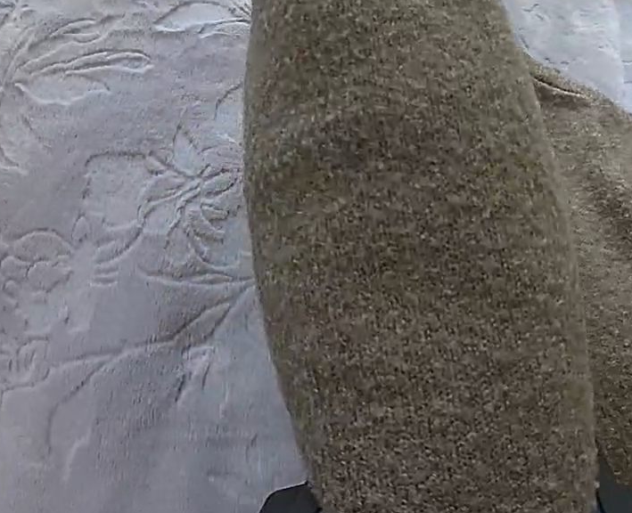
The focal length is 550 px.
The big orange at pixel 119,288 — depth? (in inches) The camera can't see the big orange from here.
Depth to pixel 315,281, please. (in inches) I'd say 3.9 in.
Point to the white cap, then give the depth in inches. I can't find the white cap in this picture.
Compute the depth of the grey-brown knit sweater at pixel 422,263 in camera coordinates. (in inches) Its depth is about 3.6 in.
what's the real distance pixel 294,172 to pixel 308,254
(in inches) Around 0.7 in.
